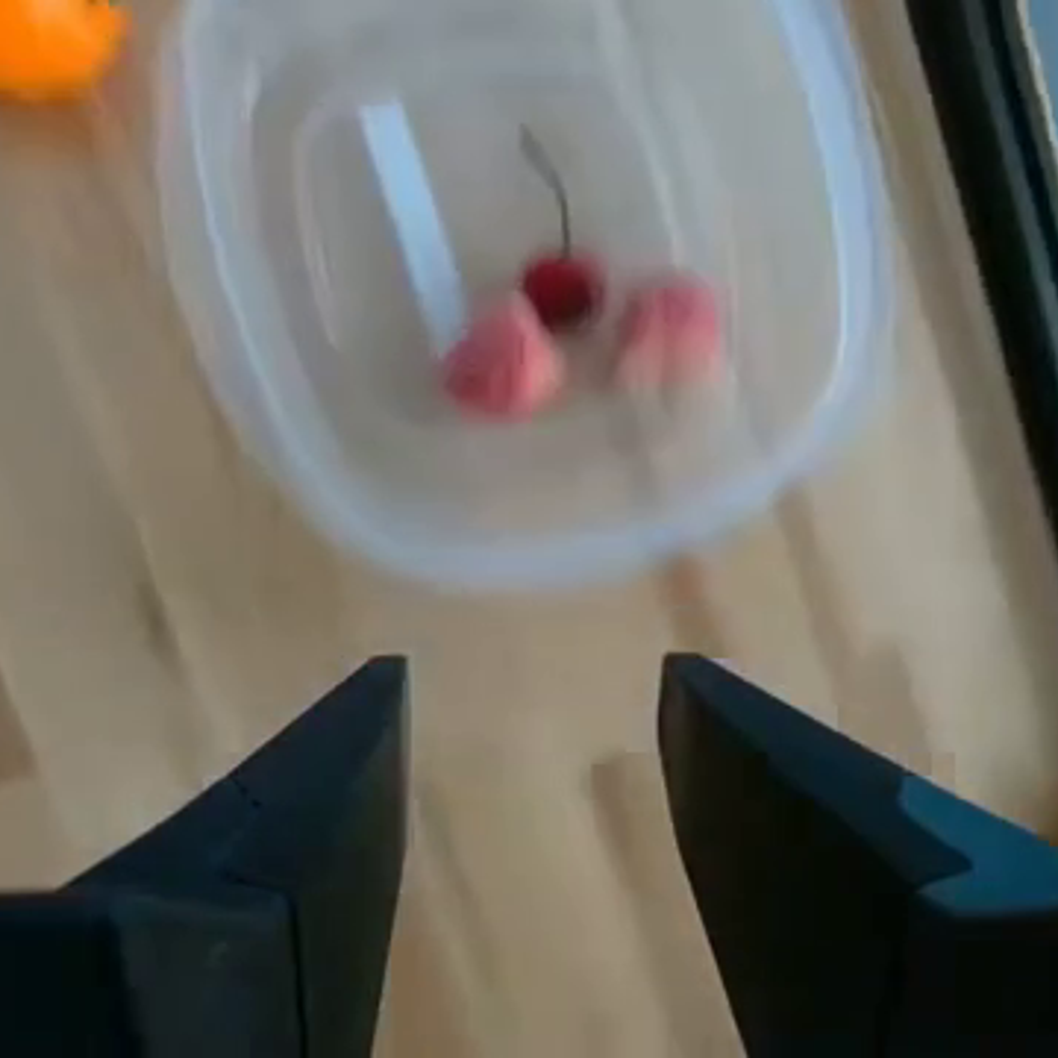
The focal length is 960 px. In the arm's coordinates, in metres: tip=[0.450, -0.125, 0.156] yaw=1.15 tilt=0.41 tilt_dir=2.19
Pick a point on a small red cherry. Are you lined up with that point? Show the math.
Small red cherry: at (506, 368)
Where the gripper would land: (373, 599)
Error right in the image ~ 0.033 m
Error up in the image ~ 0.062 m
Image right, in the arm's axes = (cos(yaw), sin(yaw)) = (cos(1.15), sin(1.15)) = (0.408, 0.913)
Image up, in the arm's axes = (-sin(yaw), cos(yaw)) = (-0.913, 0.408)
Move = error right * image right + error up * image up = 0.033 * (0.408, 0.913) + 0.062 * (-0.913, 0.408) = (-0.043, 0.055) m
Goal = tip + move = (0.450, -0.125) + (-0.043, 0.055) = (0.407, -0.070) m
Distance to move = sqrt((-0.043)**2 + 0.055**2) = 0.070 m
Lined up (within 0.02 m)? 0.070 >= 0.02, so no
